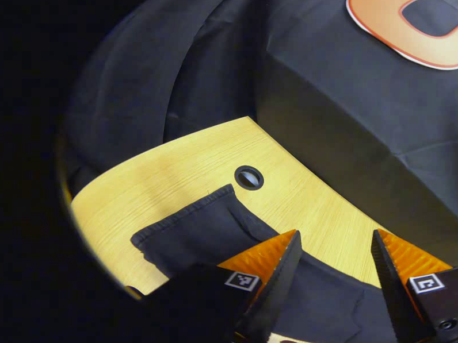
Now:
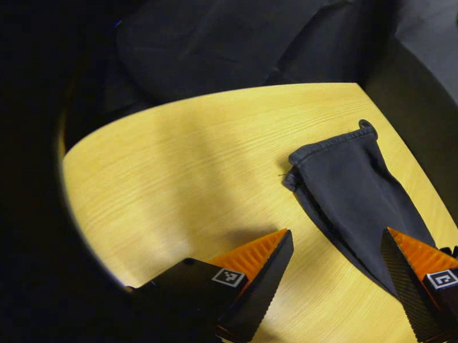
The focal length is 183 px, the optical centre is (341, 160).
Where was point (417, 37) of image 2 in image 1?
[290, 43]
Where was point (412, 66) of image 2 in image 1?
[292, 82]
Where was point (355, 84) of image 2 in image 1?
[247, 118]
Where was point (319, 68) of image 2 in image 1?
[212, 106]
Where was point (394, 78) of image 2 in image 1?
[279, 102]
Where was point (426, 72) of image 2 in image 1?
[308, 85]
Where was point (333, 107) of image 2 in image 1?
[202, 159]
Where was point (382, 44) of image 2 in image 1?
[258, 64]
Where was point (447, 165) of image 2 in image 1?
[370, 190]
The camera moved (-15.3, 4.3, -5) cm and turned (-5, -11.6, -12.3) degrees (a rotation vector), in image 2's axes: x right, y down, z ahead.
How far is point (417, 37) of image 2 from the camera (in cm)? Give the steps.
Same point in image 1: (290, 43)
Lens distortion: too large to triangulate
Estimated depth ≈ 29.8 cm
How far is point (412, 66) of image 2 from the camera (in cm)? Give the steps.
Same point in image 1: (292, 82)
Lens distortion: too large to triangulate
Estimated depth ≈ 34.7 cm
